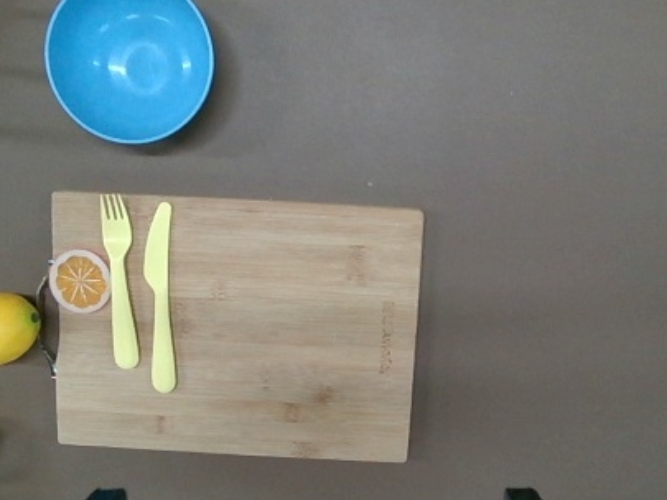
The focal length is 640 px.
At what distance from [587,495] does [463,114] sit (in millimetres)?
383

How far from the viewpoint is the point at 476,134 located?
1.842ft

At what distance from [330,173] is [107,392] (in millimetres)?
288

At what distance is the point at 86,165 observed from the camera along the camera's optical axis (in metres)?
0.578

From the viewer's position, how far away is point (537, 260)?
574mm

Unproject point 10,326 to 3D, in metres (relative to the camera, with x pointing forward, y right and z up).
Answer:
(0.553, -0.275, -0.066)

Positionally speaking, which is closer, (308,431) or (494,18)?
(494,18)

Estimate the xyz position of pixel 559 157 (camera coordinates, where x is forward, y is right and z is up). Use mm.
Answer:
(561, 201, 83)

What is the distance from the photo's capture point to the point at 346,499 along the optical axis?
2.005 ft

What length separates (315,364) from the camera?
1.912 ft

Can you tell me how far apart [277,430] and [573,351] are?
28.6 cm

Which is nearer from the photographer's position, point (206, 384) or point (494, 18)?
point (494, 18)

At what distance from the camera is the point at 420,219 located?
1.840 feet

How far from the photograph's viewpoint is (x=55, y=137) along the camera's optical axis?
1.891 feet

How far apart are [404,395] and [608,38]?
14.34 inches

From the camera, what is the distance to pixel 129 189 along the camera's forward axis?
0.580 m

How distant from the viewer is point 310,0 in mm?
552

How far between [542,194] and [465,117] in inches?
3.87

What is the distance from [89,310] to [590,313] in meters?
0.456

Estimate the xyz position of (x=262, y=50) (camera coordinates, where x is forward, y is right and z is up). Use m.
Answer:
(0.559, -0.061, 0.173)
